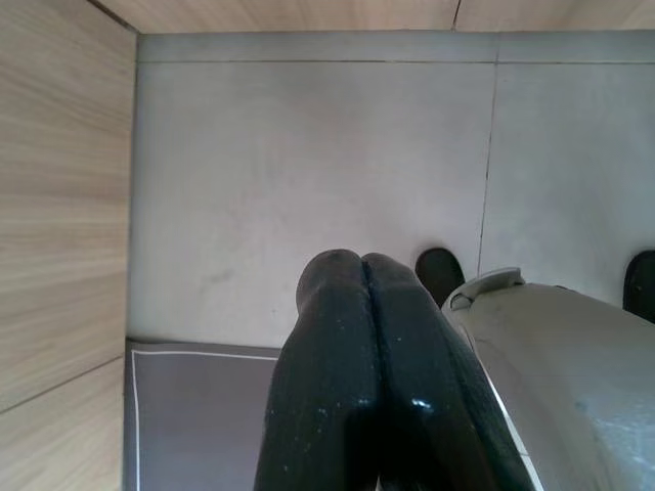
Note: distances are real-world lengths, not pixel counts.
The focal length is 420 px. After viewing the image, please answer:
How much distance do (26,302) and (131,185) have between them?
10.01 inches

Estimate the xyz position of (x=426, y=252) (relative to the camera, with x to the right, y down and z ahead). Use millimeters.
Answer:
(144, 13, 626)

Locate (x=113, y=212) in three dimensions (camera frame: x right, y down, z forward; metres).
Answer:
(-0.334, -0.048, 0.633)

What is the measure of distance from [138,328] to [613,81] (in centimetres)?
81.8

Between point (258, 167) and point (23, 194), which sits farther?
point (258, 167)

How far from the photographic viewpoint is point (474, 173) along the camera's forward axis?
1.994 feet

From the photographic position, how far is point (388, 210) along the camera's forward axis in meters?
0.630

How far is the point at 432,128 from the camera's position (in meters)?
0.611

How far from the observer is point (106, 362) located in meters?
0.641

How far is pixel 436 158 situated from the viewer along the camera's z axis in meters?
0.613

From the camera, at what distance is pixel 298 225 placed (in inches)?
25.73

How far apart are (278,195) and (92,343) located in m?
0.351

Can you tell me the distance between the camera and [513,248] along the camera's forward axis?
0.607 m

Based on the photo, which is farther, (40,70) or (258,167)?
(258,167)

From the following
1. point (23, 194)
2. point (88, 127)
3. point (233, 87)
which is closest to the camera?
point (23, 194)

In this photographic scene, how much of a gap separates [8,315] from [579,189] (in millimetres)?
745

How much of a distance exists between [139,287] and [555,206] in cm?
66.6

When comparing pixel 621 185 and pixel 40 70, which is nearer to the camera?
pixel 40 70

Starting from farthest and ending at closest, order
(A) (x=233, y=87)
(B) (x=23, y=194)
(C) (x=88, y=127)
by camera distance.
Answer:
1. (A) (x=233, y=87)
2. (C) (x=88, y=127)
3. (B) (x=23, y=194)

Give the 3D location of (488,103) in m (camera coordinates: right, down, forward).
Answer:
(0.227, -0.202, 0.597)

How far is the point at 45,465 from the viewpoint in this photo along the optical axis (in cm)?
53.2

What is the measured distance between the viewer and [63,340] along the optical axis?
1.805 ft

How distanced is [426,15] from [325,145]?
220 millimetres
